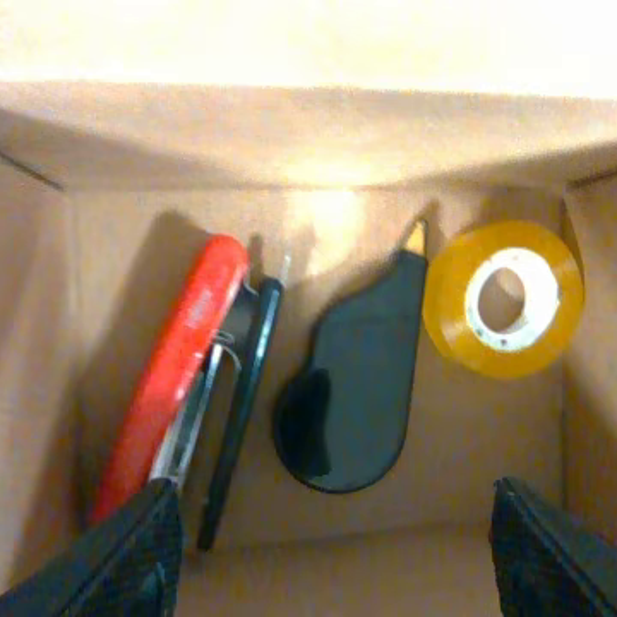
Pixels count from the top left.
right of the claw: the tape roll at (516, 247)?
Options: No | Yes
Yes
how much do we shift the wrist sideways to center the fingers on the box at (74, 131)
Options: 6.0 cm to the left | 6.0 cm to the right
6.0 cm to the left
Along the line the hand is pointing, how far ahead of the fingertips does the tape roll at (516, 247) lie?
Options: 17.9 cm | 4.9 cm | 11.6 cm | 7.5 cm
11.6 cm
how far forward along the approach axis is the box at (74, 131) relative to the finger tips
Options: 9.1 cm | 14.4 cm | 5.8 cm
5.8 cm
